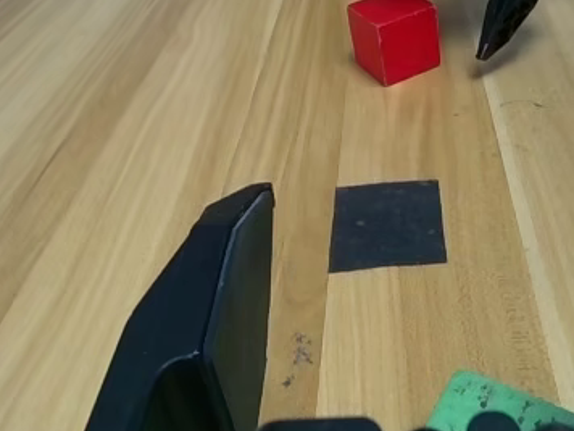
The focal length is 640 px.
(1) Find the distance between the spot at (178, 117) and the spot at (83, 13). (in cm) Round it. Number only.
Solution: 21
(2) Find the distance between the spot at (8, 152) and the spot at (100, 200). (in cm) Round it. Number only.
Solution: 9
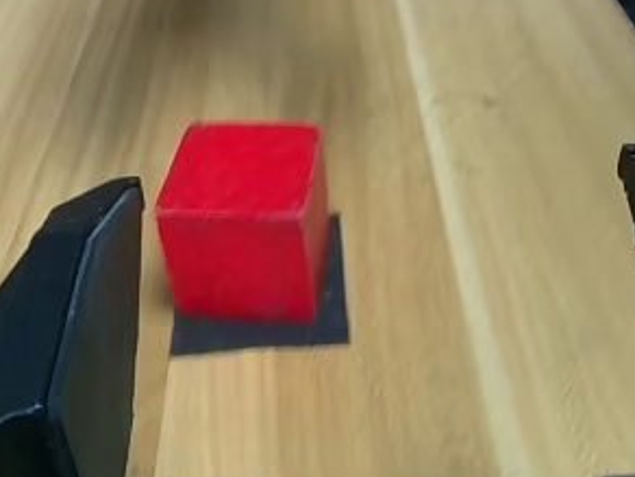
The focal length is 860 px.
(3) Find the distance between the spot at (18, 127) and the spot at (285, 325). (in cm) Round it. Number only.
Solution: 15
(4) Find the distance between the spot at (505, 38) and the spot at (59, 271). (in cm) Round it. Number only.
Solution: 28
